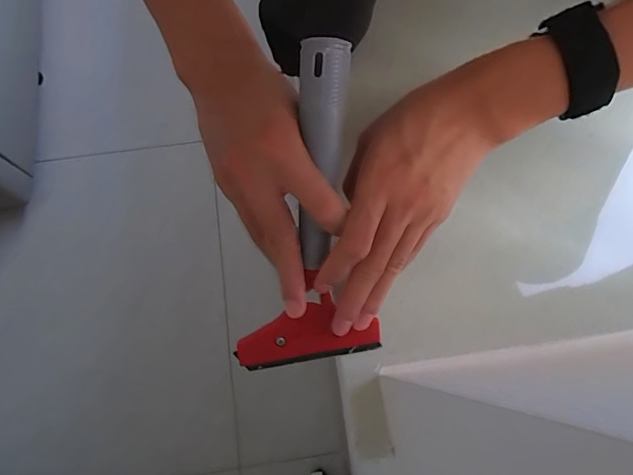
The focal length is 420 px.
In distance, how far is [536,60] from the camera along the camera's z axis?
9.51 inches

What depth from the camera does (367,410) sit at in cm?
29.2

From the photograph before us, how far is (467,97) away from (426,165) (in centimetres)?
4.9

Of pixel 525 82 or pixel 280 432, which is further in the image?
pixel 280 432

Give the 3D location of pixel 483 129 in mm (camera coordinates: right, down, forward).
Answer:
(102, -66, 259)

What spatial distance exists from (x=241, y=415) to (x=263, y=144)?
844 mm

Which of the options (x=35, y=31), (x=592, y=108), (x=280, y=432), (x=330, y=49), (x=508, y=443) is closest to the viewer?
(x=330, y=49)

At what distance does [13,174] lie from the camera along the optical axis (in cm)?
97.6

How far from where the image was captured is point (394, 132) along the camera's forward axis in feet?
0.842

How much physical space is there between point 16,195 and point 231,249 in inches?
20.78

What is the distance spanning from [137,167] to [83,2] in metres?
0.625

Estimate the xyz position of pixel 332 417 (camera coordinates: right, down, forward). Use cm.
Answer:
(3.2, 36.5, 85.5)

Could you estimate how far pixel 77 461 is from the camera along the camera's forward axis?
97.8 cm

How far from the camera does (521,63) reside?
24.5cm

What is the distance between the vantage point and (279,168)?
0.235 metres

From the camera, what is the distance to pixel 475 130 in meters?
0.258

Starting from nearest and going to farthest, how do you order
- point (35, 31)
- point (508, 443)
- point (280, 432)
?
point (508, 443), point (280, 432), point (35, 31)

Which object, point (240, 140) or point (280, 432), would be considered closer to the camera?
point (240, 140)

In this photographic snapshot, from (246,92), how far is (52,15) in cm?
140.1

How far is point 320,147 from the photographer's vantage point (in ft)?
0.803

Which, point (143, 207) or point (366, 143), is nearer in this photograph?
point (366, 143)

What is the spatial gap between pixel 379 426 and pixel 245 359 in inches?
4.06

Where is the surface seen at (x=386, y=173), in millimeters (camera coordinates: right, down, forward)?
(41, -37, 247)
